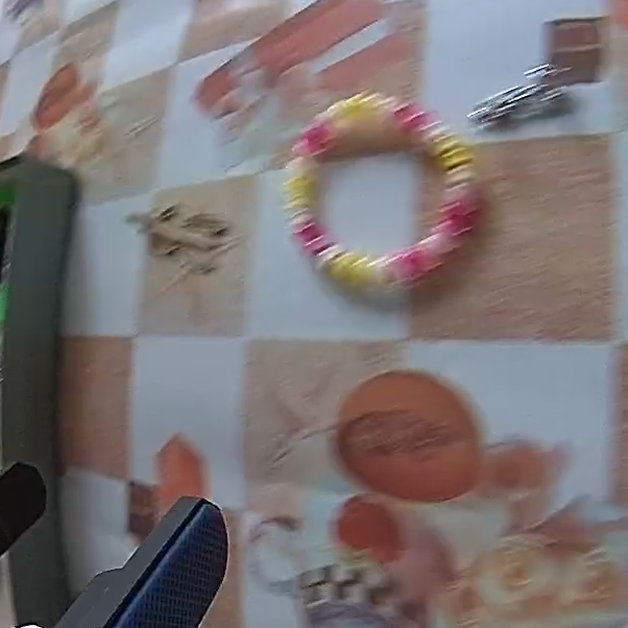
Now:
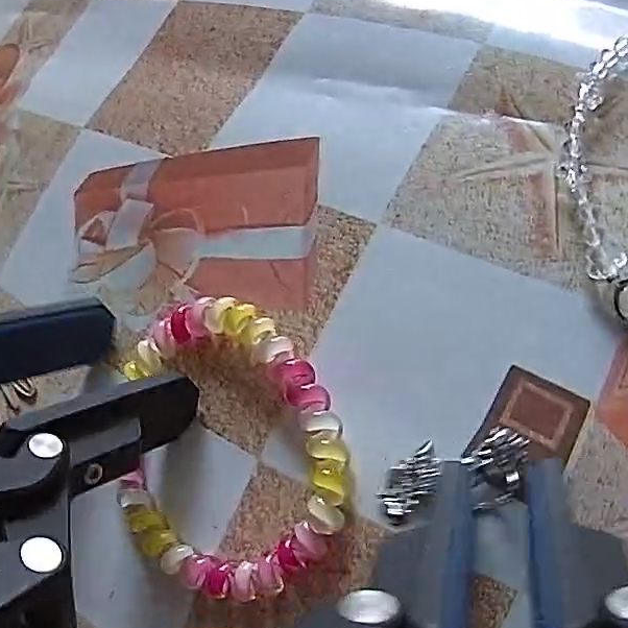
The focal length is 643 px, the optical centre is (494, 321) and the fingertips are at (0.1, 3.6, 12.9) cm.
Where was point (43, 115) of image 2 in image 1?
[132, 80]
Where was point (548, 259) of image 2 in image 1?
out of view
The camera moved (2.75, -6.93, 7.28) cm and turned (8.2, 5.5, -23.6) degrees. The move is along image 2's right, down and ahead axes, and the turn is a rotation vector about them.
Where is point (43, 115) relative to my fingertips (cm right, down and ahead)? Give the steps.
Match in image 1: (132, 80)
Lens distortion: too large to triangulate
Depth ≈ 19.9 cm
Right of the camera ≈ -17.9 cm
Down from the camera ≈ -8.2 cm
From the fingertips = (right, down, depth) - fingertips = (-17.9, -8.2, 19.9) - (0.1, 3.6, 12.9) = (-18.0, -11.8, 7.0) cm
Between the fingers? no
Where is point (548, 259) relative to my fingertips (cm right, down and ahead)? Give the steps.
Match in image 1: out of view, so can't triangulate
Depth ≈ 14.5 cm
Right of the camera = (x - centre x) * depth / focal length = (548 - 494) * 14.5 / 643 = 1.2 cm
Down from the camera = (y - centre y) * depth / focal length = (259 - 321) * 14.5 / 643 = -1.4 cm
From the fingertips = (right, down, depth) - fingertips = (1.2, -1.4, 14.5) - (0.1, 3.6, 12.9) = (1.1, -5.0, 1.6) cm
Between the fingers? no
